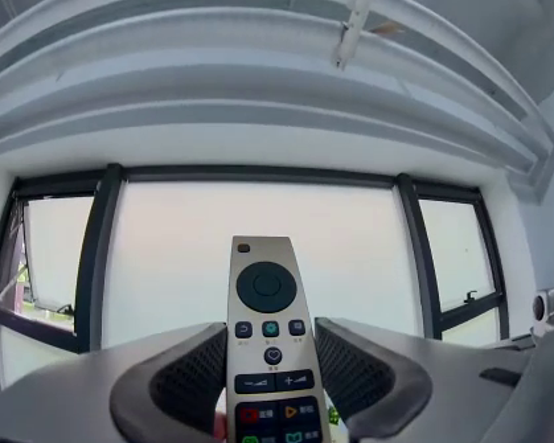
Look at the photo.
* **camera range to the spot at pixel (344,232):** 102.4 centimeters.
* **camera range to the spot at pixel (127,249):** 82.4 centimeters.
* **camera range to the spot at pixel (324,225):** 102.3 centimeters.
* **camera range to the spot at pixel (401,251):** 103.2 centimeters.
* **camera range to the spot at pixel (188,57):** 64.0 centimeters.
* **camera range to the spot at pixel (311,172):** 105.6 centimeters.
